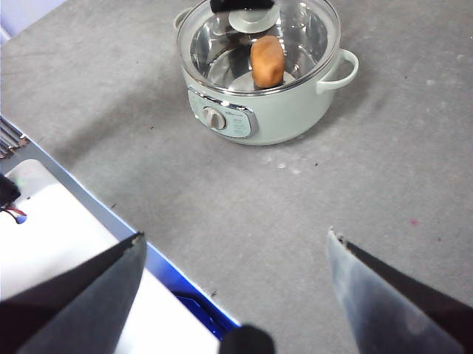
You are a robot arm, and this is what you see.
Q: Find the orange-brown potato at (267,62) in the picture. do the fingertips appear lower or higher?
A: Lower
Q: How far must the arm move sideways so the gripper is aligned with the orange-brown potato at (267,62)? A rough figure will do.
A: 4 cm to the right
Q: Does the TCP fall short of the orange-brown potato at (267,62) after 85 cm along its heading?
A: No
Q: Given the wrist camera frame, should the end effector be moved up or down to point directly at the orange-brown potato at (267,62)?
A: Up
